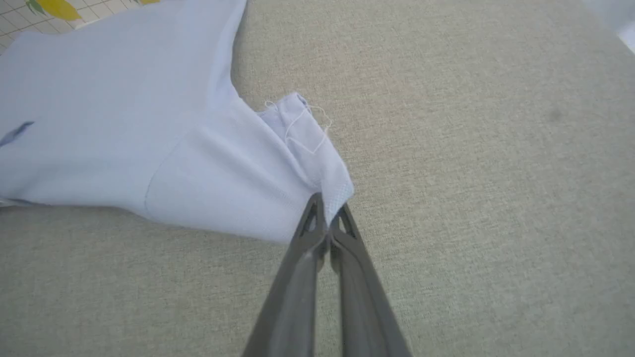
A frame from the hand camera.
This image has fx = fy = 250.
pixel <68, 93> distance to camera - 8.7 in
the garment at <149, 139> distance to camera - 7.6 in
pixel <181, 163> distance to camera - 7.1 in
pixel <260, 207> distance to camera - 6.2 in
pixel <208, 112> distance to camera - 7.6 in
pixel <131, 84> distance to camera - 8.6 in
